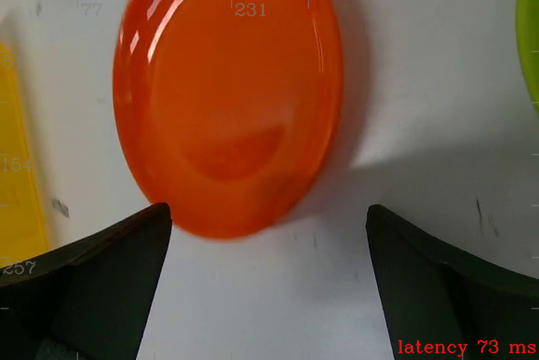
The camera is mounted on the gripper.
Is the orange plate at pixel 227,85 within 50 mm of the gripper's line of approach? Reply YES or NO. YES
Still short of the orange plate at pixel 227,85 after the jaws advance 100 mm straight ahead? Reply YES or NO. NO
